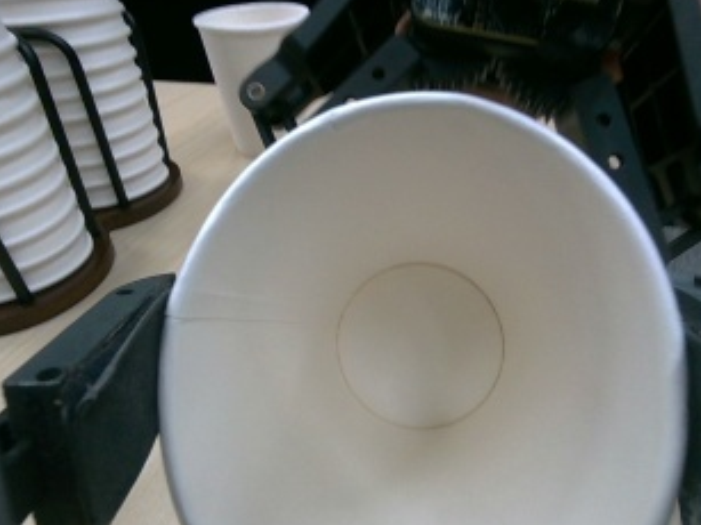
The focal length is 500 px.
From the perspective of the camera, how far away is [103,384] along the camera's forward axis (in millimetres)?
65

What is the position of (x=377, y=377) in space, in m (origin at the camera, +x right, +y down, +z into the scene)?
(0.006, 0.027, 0.117)

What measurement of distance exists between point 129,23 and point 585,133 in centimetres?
30.0

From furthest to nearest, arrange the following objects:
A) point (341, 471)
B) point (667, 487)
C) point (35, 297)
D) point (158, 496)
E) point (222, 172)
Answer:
point (222, 172), point (35, 297), point (158, 496), point (341, 471), point (667, 487)

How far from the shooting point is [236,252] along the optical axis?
0.082m

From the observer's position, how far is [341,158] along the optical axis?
8.1 centimetres

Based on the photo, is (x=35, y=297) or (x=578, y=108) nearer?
(x=578, y=108)

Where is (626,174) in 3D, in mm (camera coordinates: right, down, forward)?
(70, -22, 125)

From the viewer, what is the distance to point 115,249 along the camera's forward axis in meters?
0.314

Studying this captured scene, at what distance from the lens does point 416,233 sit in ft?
0.321

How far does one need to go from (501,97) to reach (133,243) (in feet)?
0.858

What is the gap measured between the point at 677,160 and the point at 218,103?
1.545 ft

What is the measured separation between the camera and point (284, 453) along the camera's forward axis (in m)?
0.091

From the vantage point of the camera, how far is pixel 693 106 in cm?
11.7

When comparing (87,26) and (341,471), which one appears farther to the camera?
(87,26)

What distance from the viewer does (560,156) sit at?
71mm

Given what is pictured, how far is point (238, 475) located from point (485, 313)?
62 millimetres

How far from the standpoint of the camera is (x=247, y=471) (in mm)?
84

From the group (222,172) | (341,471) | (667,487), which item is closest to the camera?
(667,487)

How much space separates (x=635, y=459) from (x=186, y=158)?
16.03 inches

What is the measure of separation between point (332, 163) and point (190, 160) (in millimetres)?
364

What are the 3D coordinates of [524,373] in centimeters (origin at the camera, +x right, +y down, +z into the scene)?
(3.4, 2.2, 9.8)

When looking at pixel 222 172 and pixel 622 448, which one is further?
pixel 222 172
